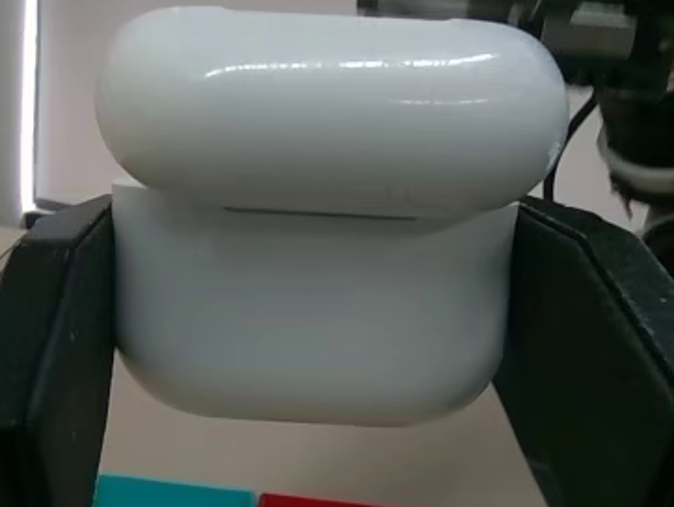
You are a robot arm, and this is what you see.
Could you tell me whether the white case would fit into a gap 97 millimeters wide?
yes

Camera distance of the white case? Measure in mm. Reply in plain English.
87 millimeters from the camera.

